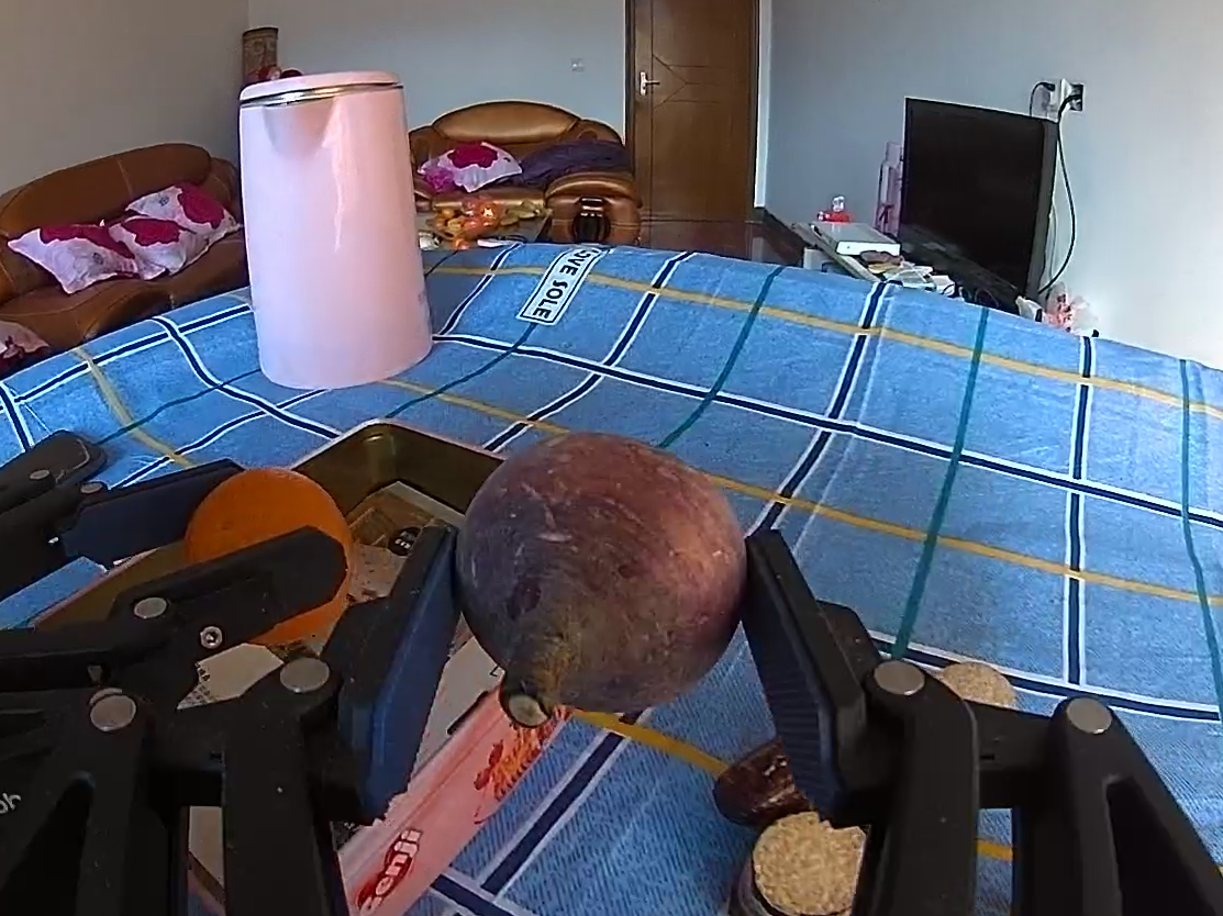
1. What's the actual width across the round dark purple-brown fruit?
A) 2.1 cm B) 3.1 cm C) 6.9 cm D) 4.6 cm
D) 4.6 cm
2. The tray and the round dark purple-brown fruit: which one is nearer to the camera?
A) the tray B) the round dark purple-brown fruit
B) the round dark purple-brown fruit
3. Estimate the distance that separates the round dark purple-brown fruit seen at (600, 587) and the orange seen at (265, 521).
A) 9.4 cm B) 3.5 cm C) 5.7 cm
A) 9.4 cm
